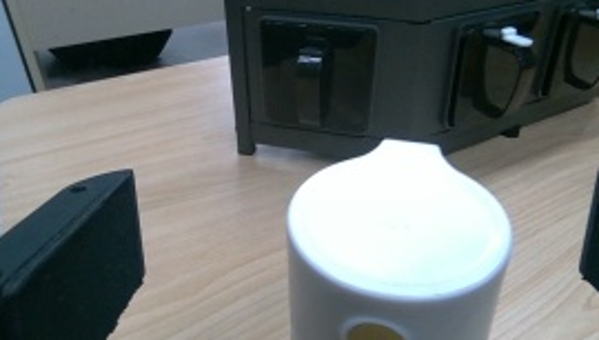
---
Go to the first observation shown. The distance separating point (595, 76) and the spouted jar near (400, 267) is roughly 0.414 metres.
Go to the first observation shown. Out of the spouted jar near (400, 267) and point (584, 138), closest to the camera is the spouted jar near (400, 267).
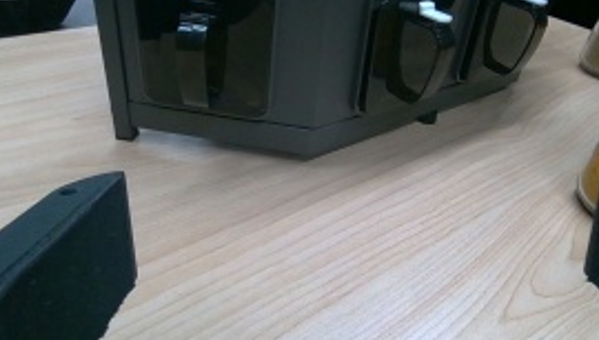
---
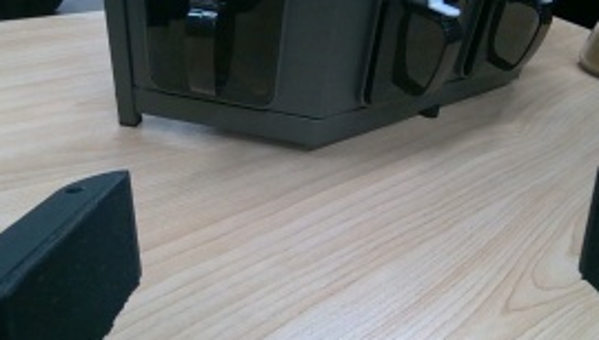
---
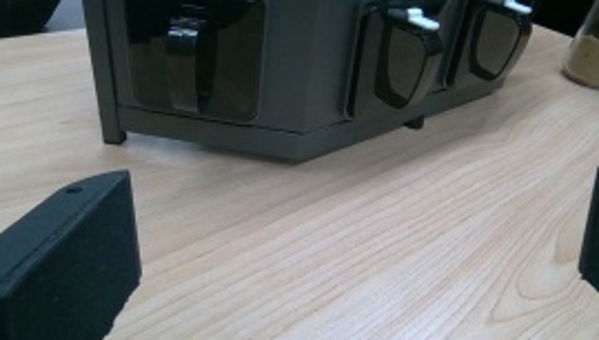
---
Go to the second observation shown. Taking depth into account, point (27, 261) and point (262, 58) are 0.276 metres apart.
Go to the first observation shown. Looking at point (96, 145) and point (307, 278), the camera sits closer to point (307, 278).
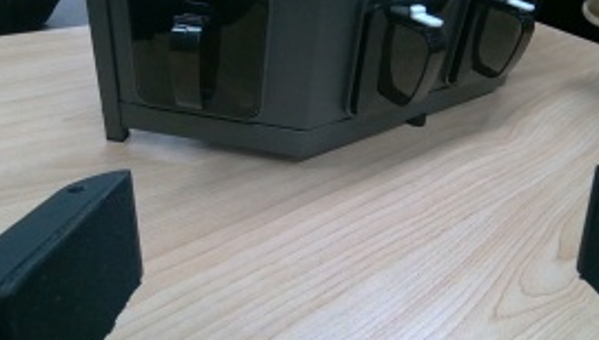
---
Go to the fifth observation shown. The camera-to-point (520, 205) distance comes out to 0.366 metres.
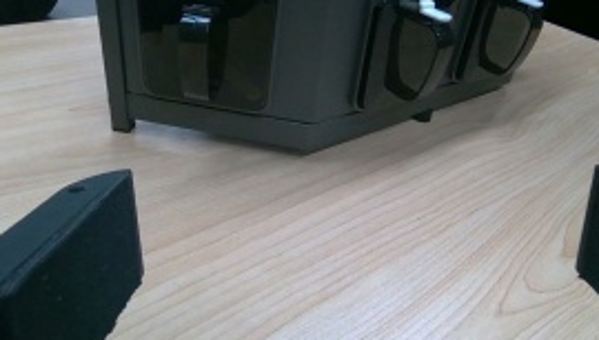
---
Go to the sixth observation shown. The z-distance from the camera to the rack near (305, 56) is 0.330 metres.
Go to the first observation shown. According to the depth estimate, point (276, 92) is 0.395 metres from the camera.
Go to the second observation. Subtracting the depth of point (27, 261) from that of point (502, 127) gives 0.390 metres.
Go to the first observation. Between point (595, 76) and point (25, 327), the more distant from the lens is point (595, 76).
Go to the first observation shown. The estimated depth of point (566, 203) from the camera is 0.378 metres.
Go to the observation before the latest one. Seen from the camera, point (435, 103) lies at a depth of 0.469 metres.
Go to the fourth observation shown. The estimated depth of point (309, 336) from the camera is 0.254 metres.
